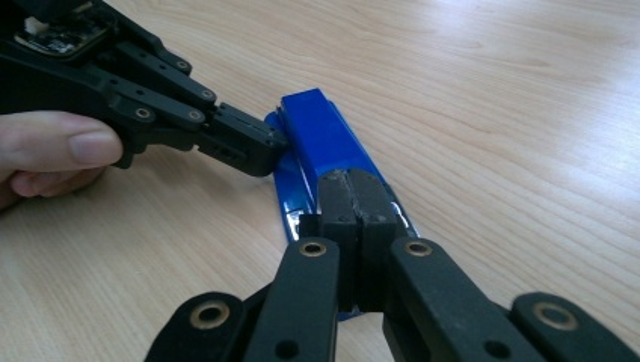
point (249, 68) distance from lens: 0.269 meters.
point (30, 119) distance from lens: 0.121 meters.
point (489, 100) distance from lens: 0.220 meters.
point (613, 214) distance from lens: 0.158 meters.
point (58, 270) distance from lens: 0.164 meters.
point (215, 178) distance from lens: 0.195 meters.
